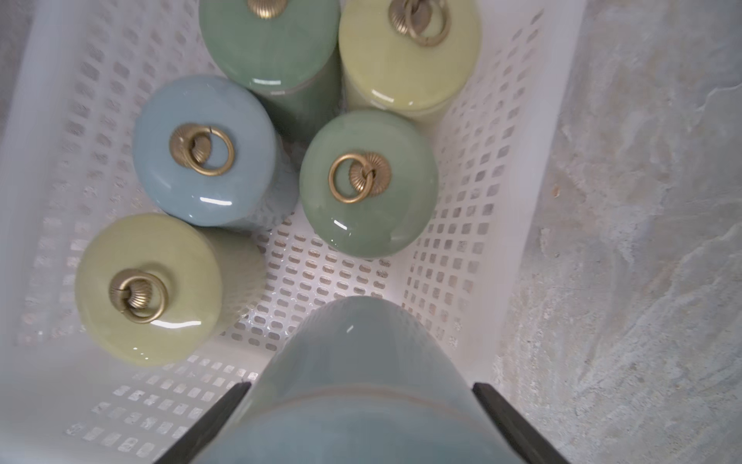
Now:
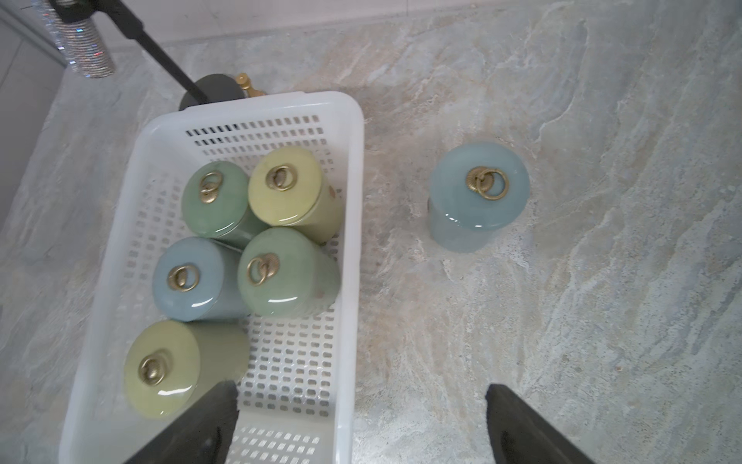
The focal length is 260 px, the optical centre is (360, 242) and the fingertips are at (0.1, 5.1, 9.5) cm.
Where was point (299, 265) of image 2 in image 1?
[419, 191]
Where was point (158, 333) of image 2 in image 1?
[145, 235]
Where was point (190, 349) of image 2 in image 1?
[207, 273]
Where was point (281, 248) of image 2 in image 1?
[396, 152]
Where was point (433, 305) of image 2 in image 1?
[515, 278]
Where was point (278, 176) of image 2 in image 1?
[418, 10]
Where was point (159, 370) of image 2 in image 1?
[152, 297]
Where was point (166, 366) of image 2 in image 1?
[165, 294]
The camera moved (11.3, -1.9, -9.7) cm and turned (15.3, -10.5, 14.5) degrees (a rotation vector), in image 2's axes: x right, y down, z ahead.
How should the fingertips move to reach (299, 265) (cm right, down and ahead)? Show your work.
Match in image 1: (419, 191)
Lens distortion: small
Without the rotation = (419, 191) rotated by (-15.3, 10.5, -14.5) degrees = (463, 240)
Disparity in x = 463 - 299 = 164 px
Pixels from centre = 463 - 360 = 103 px
Depth = (focal length * move right - pixels from centre * move ahead) / disparity = (260 * 11.3 - 103 * (-9.7)) / 164 = (2938 - (-999.1)) / 164 = 3937.1 / 164 = 24.0 cm
Right of the camera: about -5.6 cm
Down from the camera: about 1.9 cm
Offset = (right, down, depth) - fingertips = (-5.6, 1.9, 24.0) - (0.1, 5.1, 9.5) = (-5.7, -3.2, 14.5) cm
Between the fingers? no
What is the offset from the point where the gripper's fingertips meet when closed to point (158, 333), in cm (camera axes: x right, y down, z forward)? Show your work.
Match in image 1: (145, 235)
Lens distortion: small
Without the rotation = (145, 235) rotated by (-15.3, 10.5, -14.5) degrees = (219, 347)
Disparity in x = 219 - 158 = 61 px
Pixels from centre = 219 - 360 = -141 px
Depth = (focal length * move right - pixels from centre * move ahead) / disparity = (260 * 11.3 - (-141) * (-9.7)) / 61 = (2938 - 1367.7) / 61 = 1570.3 / 61 = 25.7 cm
Right of the camera: about -20.0 cm
Down from the camera: about 8.3 cm
Offset = (right, down, depth) - fingertips = (-20.0, 8.3, 25.7) - (0.1, 5.1, 9.5) = (-20.1, 3.2, 16.2) cm
Between the fingers? no
